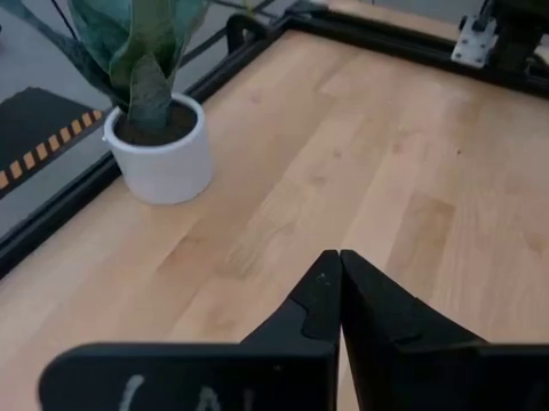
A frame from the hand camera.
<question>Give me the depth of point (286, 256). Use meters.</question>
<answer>roughly 0.360 m</answer>
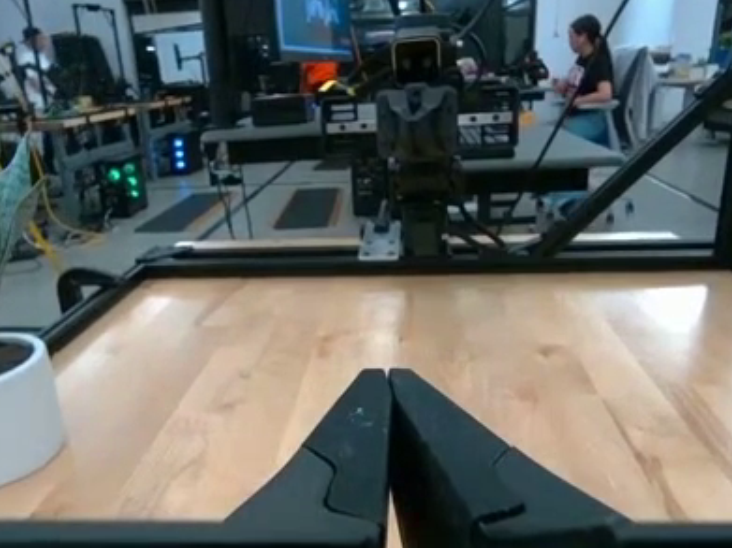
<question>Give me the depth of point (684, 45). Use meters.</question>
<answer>roughly 4.681 m</answer>
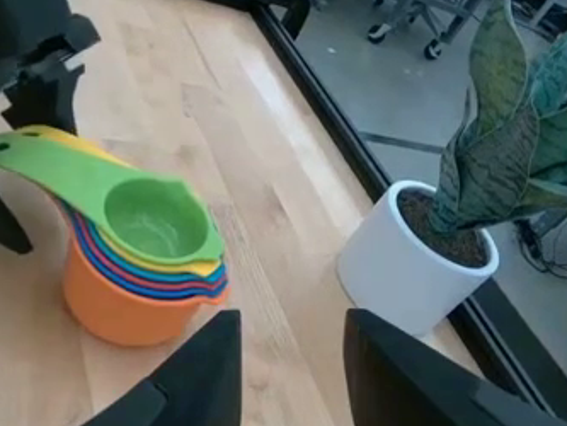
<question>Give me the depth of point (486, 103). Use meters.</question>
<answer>roughly 0.330 m</answer>
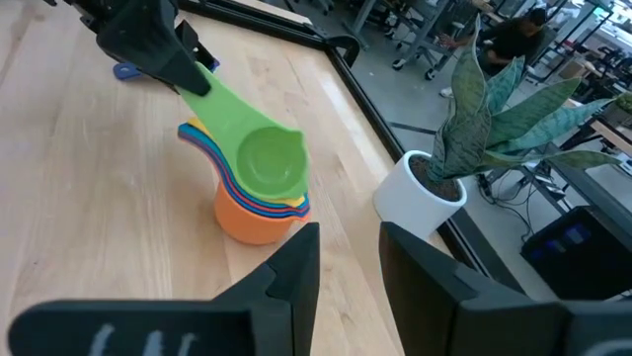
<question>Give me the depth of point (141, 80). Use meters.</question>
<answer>roughly 0.382 m</answer>
